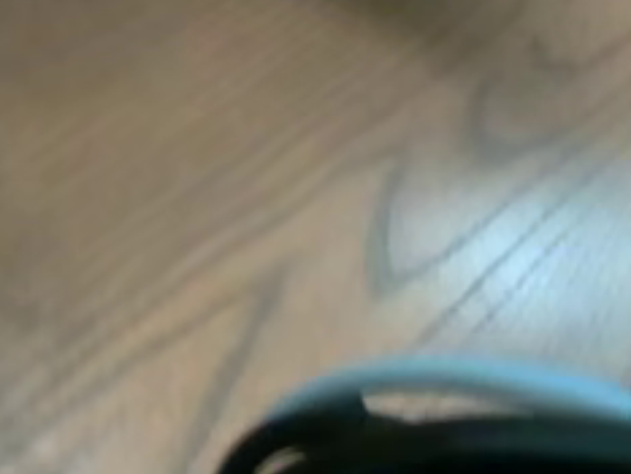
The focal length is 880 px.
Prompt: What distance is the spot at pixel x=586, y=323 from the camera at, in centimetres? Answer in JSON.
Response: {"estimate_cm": 47.8}

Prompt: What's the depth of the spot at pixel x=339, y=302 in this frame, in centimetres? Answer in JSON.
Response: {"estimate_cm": 34.6}

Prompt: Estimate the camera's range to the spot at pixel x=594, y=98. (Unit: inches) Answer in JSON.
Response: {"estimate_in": 20.0}

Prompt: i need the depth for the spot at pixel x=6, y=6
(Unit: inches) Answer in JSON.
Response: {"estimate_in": 10.0}

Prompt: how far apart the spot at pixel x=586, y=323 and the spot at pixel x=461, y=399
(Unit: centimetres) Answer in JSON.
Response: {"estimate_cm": 11.5}

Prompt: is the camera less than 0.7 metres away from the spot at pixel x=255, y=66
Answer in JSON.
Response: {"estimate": true}

